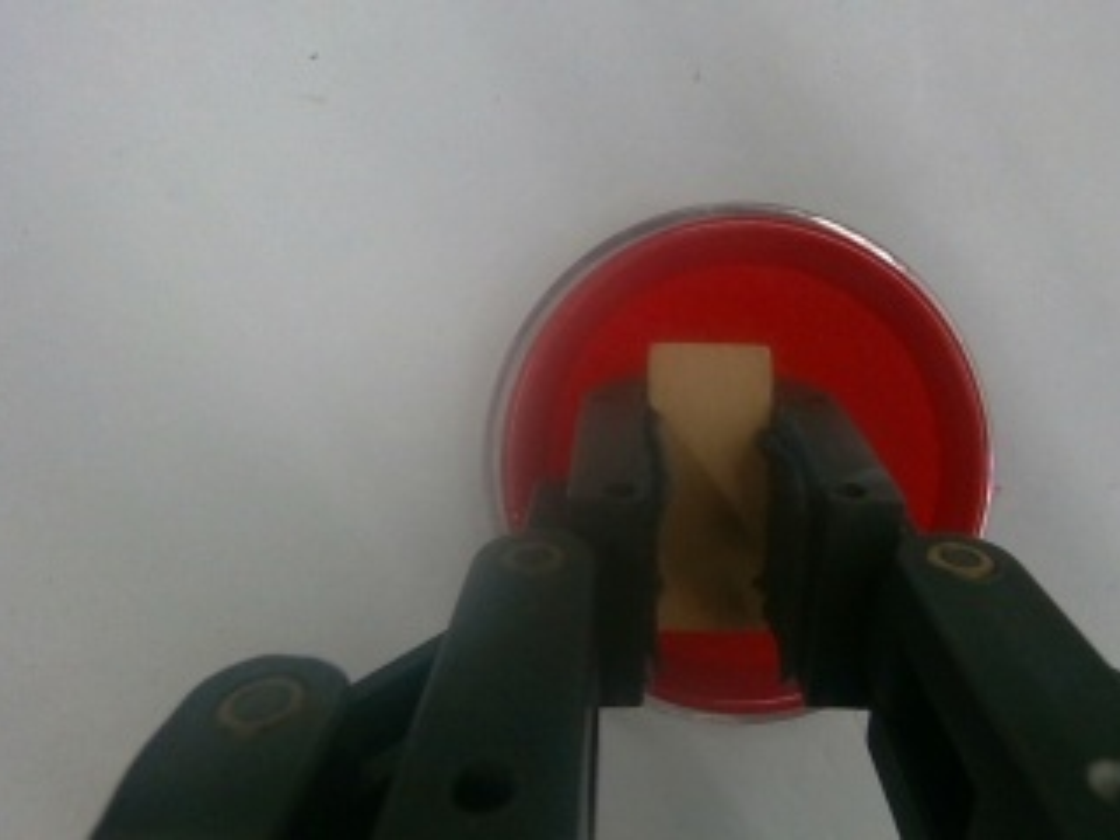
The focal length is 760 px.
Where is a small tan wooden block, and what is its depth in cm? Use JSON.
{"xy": [708, 379], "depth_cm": 9.3}
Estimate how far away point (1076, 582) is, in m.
0.14
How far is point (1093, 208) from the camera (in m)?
0.14
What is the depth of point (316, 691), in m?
0.06
